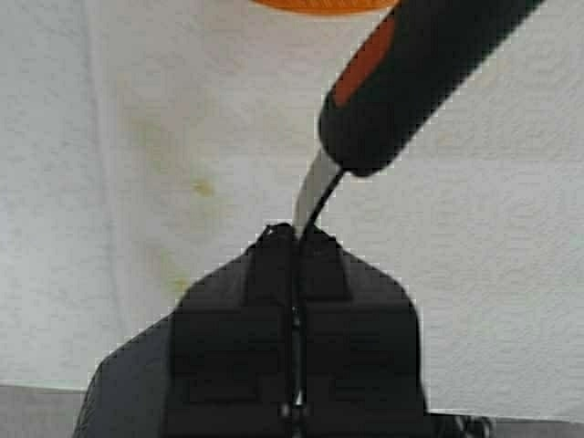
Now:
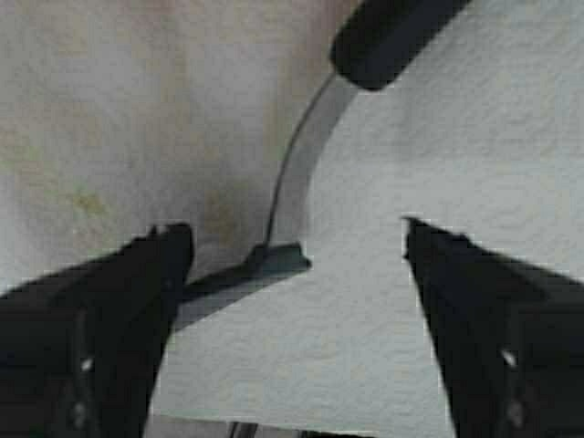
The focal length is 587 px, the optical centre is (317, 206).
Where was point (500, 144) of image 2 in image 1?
[523, 152]
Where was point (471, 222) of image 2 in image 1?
[499, 212]
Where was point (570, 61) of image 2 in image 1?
[571, 94]
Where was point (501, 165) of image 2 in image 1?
[522, 168]
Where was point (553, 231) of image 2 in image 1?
[557, 220]
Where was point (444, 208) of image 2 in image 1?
[480, 200]
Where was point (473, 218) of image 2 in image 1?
[500, 209]
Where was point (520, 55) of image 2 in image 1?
[539, 88]
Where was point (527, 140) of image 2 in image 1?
[541, 149]
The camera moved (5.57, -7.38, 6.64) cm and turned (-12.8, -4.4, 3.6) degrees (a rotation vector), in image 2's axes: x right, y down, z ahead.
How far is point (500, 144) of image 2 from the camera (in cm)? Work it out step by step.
Same point in image 1: (523, 152)
Lens distortion: small
Without the rotation = (523, 152) rotated by (12.8, 4.4, -3.6) degrees = (579, -5)
Parallax in y = -5 - 144 = -149 px
Pixels from centre = -5 - 206 = -211 px
Depth = (focal length * move down - pixels from centre * move ahead) / parallax = (587 * (-7.38) - (-211) * 6.64) / (-149) = (-4332.06 - (-1401.04)) / (-149) = -2931.02 / (-149) = 19.7 cm
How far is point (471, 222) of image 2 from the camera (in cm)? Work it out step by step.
Same point in image 1: (499, 212)
Lens distortion: small
Without the rotation = (499, 212) rotated by (12.8, 4.4, -3.6) degrees = (551, 64)
Parallax in y = 64 - 222 = -158 px
Pixels from centre = 64 - 206 = -142 px
Depth = (focal length * move down - pixels from centre * move ahead) / parallax = (587 * (-7.38) - (-142) * 6.64) / (-158) = (-4332.06 - (-942.88)) / (-158) = -3389.18 / (-158) = 21.5 cm
